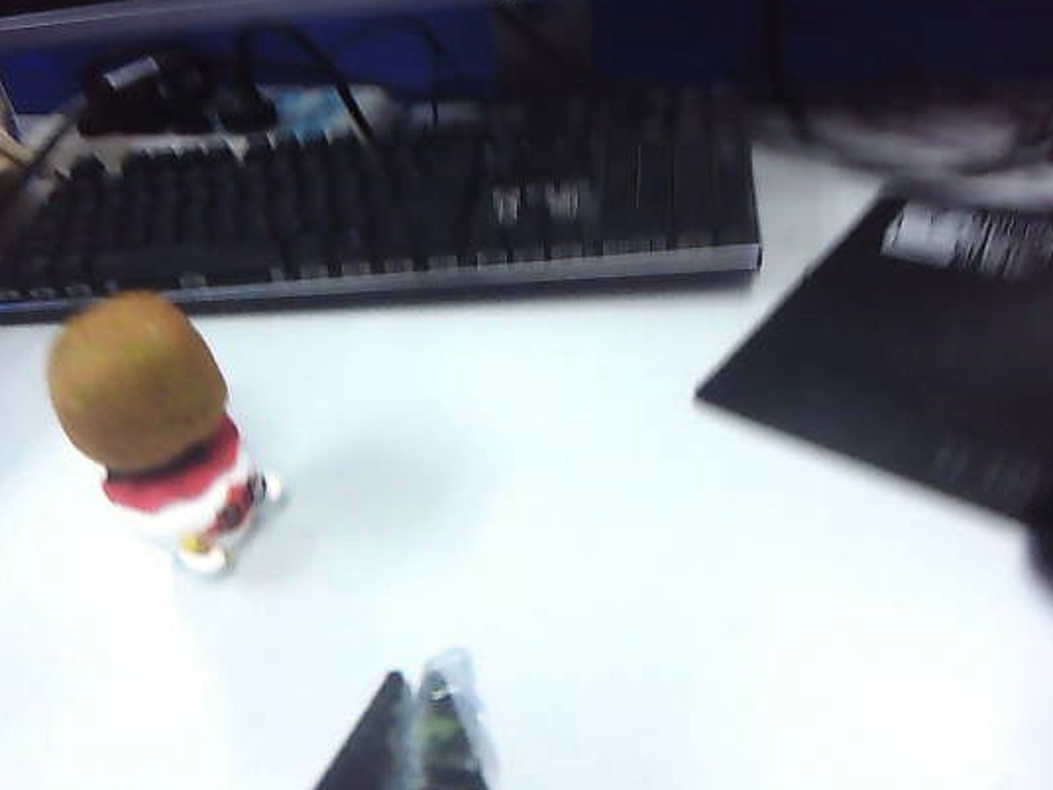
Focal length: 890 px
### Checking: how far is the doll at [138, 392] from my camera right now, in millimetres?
~300 mm

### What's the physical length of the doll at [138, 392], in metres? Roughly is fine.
~0.10 m

